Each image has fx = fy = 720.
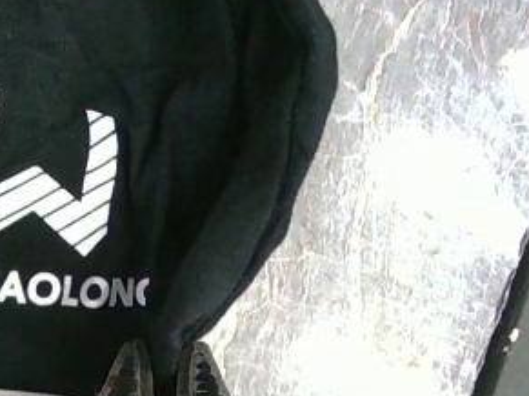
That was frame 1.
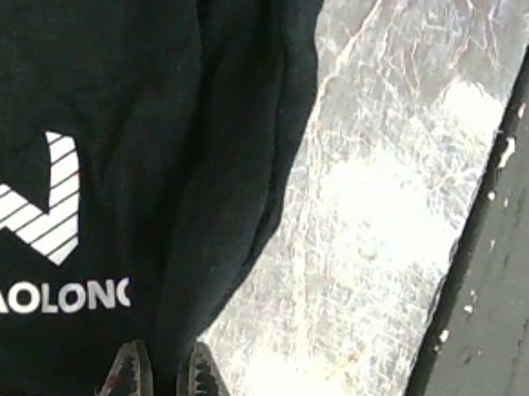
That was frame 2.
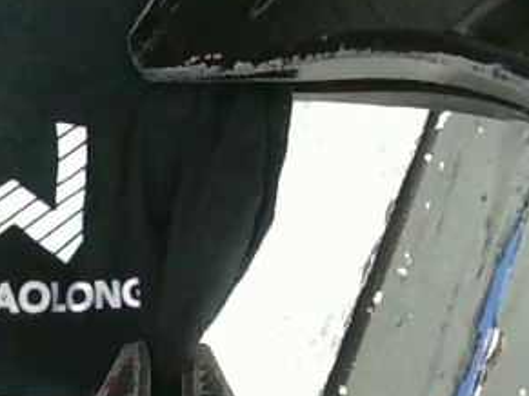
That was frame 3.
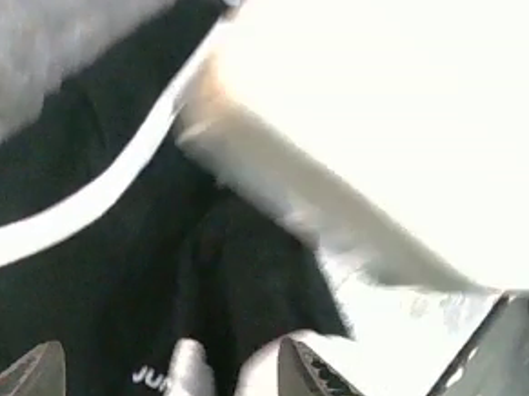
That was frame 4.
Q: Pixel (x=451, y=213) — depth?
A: About 0.070m.
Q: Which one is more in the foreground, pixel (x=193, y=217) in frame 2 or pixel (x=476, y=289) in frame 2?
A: Looks like pixel (x=193, y=217) in frame 2.
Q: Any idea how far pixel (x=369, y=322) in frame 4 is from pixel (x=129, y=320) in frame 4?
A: Approximately 0.131m.
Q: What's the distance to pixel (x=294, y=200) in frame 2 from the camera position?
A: 0.204m from the camera.
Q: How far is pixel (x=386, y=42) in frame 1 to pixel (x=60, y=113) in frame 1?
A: Approximately 0.095m.
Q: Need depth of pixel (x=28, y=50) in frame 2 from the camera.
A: 0.150m or so.
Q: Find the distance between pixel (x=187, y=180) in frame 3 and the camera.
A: Around 0.145m.
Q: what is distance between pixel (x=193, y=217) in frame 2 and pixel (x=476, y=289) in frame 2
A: Roughly 0.138m in a straight line.
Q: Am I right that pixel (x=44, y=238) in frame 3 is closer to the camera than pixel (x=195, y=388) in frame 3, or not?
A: no
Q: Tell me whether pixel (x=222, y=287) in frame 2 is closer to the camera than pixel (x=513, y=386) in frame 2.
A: yes
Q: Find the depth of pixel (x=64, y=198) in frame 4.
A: 0.214m, roughly.
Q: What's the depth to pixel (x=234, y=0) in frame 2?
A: Pixel (x=234, y=0) in frame 2 sits about 0.169m away.
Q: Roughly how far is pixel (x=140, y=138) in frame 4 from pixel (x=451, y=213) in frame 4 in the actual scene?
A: That's roughly 0.175m.
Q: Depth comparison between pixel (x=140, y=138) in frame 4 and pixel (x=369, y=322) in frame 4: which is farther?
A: Pixel (x=369, y=322) in frame 4 is deeper.
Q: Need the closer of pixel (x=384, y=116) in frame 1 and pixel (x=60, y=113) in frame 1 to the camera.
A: Should be pixel (x=60, y=113) in frame 1.
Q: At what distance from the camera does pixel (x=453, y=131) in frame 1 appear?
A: Pixel (x=453, y=131) in frame 1 sits about 0.210m away.
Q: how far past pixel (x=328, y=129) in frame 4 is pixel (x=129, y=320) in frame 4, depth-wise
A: About 0.157m.
